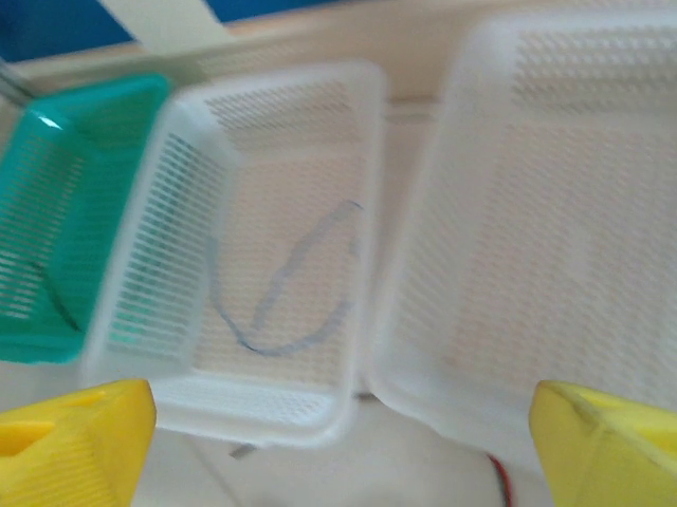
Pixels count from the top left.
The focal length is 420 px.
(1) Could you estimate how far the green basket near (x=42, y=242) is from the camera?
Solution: Roughly 583 mm
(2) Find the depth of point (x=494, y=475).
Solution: Roughly 331 mm
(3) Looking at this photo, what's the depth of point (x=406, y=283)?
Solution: Roughly 320 mm
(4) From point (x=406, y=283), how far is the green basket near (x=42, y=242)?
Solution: Roughly 539 mm
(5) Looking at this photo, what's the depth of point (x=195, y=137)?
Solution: Roughly 490 mm
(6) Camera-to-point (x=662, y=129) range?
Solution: Roughly 374 mm
